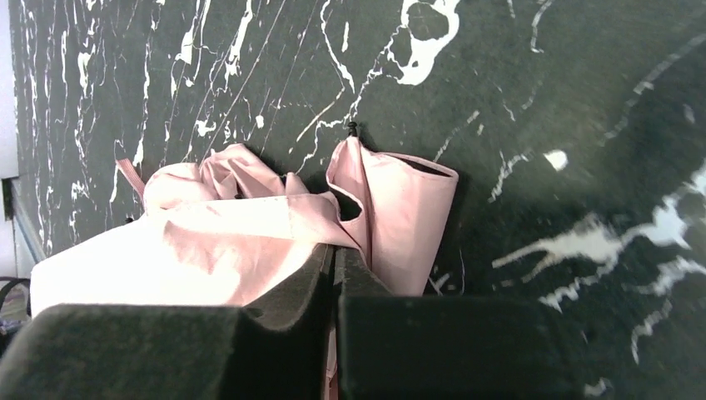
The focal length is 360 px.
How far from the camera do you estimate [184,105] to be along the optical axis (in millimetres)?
227

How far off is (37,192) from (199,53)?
1.622ft

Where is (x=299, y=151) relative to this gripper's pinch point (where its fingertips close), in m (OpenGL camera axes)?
(-0.018, 0.042, -0.020)

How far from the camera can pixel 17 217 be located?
65.1cm

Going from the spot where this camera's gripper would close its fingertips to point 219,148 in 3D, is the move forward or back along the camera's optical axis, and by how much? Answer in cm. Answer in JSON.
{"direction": "forward", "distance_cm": 6.1}

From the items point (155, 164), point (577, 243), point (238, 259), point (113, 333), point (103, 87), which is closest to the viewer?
point (113, 333)

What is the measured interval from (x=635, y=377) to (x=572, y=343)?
98 millimetres

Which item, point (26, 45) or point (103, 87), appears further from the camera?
point (26, 45)

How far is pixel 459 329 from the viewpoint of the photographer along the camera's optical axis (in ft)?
0.105

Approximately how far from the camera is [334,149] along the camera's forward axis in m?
0.156

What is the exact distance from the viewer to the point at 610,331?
10.2cm

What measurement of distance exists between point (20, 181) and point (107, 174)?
40.8 cm

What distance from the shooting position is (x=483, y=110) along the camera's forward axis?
0.115 meters

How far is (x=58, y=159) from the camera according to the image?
1.393 feet

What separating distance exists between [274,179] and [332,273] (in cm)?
7.2

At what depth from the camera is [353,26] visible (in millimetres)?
141

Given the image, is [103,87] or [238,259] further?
[103,87]

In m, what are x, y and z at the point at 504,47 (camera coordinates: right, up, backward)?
(0.046, 0.047, -0.109)

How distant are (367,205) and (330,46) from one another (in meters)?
0.070

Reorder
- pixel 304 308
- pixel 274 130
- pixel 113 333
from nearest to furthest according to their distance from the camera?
pixel 113 333, pixel 304 308, pixel 274 130

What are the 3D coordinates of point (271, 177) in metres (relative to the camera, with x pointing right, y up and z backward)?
(-0.039, 0.013, -0.173)

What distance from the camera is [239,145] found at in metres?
0.189

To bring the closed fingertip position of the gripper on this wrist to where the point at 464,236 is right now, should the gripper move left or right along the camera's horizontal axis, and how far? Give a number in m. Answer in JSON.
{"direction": "right", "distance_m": 0.046}

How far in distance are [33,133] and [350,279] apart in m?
0.583

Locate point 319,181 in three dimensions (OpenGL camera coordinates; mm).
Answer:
(-16, 10, -164)

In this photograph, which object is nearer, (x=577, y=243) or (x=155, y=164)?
(x=577, y=243)

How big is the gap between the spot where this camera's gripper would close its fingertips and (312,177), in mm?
36
